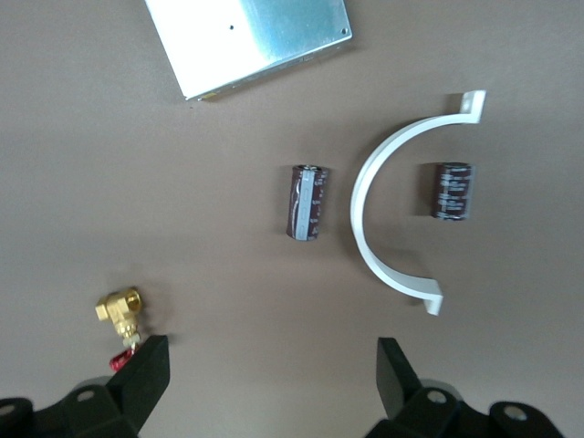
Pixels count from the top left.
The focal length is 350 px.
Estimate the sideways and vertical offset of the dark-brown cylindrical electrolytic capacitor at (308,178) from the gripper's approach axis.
Right by 2 centimeters, then up by 9 centimeters.
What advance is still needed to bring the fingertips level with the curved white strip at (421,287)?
Around 16 centimeters.
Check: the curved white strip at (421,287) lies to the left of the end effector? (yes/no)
No.
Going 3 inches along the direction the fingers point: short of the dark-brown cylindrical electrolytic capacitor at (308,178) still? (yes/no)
Yes.
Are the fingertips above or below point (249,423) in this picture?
Above.
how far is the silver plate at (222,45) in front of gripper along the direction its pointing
Around 10 centimeters.
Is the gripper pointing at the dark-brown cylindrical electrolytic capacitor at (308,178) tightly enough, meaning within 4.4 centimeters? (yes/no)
No.
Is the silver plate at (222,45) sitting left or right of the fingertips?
Left.
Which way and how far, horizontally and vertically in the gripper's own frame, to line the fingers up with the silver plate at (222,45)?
Left by 4 centimeters, then up by 18 centimeters.
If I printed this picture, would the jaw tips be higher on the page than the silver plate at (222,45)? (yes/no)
No.
